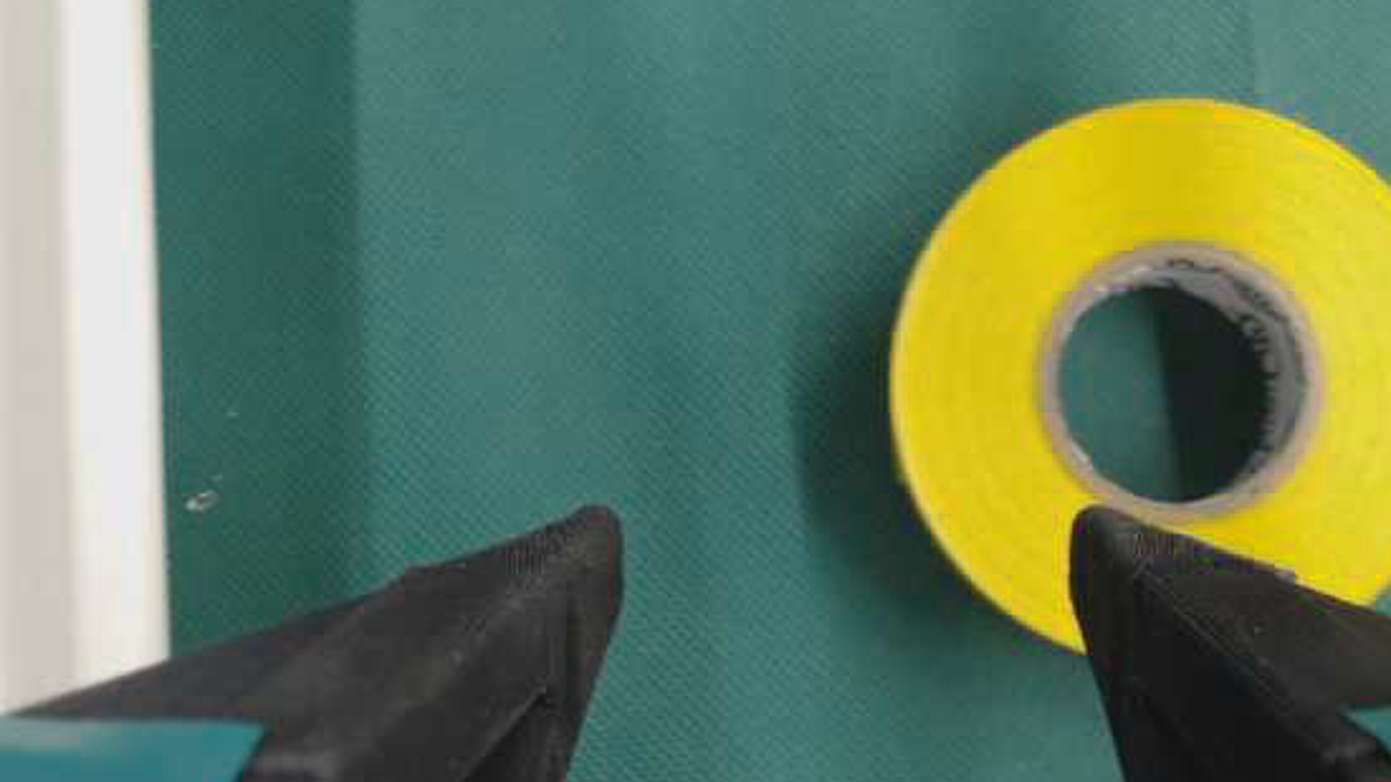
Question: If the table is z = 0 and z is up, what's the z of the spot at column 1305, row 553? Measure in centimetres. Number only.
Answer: 1.9

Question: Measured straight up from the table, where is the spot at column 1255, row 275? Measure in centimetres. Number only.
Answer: 1.8

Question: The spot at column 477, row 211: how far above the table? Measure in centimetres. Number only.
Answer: 0.0

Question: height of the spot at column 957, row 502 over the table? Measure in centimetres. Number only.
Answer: 1.9

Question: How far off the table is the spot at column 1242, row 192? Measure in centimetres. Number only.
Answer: 1.9

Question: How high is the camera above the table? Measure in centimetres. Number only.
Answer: 22.5

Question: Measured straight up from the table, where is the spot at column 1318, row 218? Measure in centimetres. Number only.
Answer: 1.9

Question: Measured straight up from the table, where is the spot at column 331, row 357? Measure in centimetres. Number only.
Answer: 0.0

